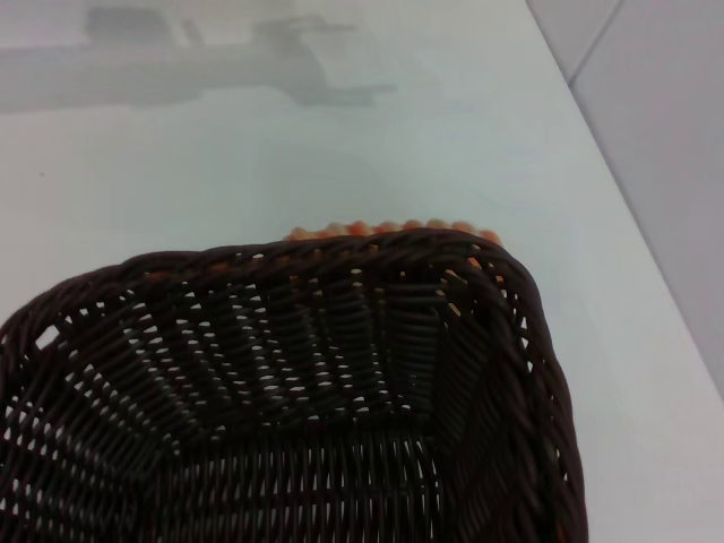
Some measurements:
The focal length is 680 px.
Question: Can you tell how far the point at x=582, y=186 is from the camera, in inches?
Answer: 20.2 inches

Question: Is the point at x=68, y=189 less than 11 inches away from where the picture was taken?
Answer: No

Question: how far away is the point at x=351, y=282 from the point at x=582, y=186
(Unit: inches)
Answer: 12.1 inches

Question: Which is the more distant of the point at x=48, y=139 and the point at x=451, y=494?
Answer: The point at x=48, y=139

Question: Now find how far the point at x=68, y=189 is from the point at x=48, y=139. (Unit: inches)
Answer: 1.6 inches

Question: Looking at this photo, what's the depth of the point at x=351, y=282, in inches?
Answer: 10.4 inches

Question: Camera distance of the point at x=243, y=348, in inches?
Answer: 11.3 inches

